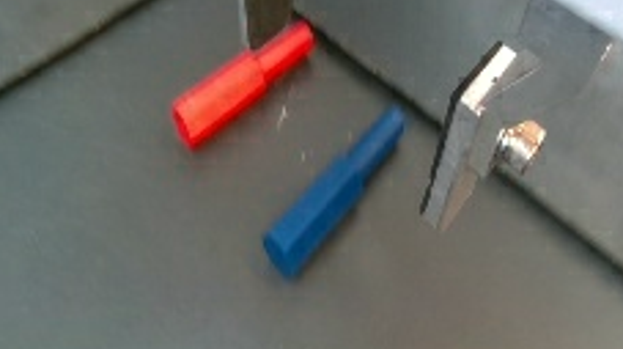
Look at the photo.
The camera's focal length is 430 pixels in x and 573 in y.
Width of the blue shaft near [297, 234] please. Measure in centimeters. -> 2.2
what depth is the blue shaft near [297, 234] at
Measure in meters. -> 0.208
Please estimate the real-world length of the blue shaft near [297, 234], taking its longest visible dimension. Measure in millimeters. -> 101
